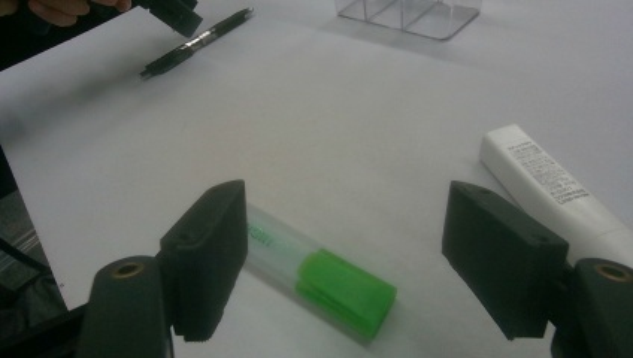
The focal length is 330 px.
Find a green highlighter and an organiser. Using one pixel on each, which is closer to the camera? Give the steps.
Green highlighter: at (333, 284), depth ≈ 14.1 cm
Organiser: at (432, 18), depth ≈ 26.0 cm
Comparison: 14.1 < 26.0
Closer to the camera: green highlighter
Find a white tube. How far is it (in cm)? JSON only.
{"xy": [544, 188], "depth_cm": 14.1}
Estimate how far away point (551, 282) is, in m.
0.066
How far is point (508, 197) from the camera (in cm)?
16.7
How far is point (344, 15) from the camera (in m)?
0.330
